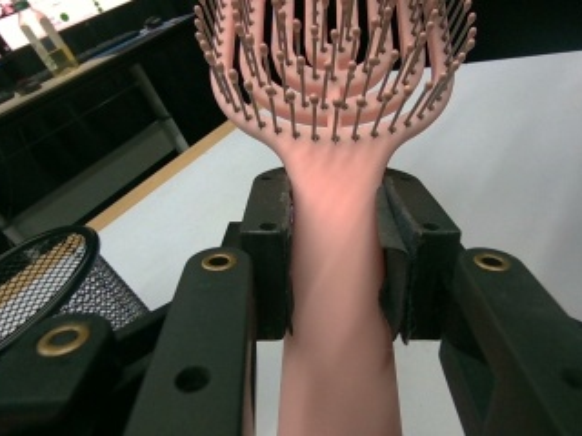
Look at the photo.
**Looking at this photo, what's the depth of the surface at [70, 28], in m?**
Maybe 1.476 m.

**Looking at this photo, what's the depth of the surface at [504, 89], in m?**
Maybe 0.361 m.

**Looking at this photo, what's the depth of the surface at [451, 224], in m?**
Maybe 0.081 m.

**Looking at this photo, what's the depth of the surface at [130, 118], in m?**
Maybe 1.788 m.

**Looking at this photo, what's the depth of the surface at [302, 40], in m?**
Maybe 0.108 m.

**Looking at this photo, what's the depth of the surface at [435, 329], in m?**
Maybe 0.085 m.

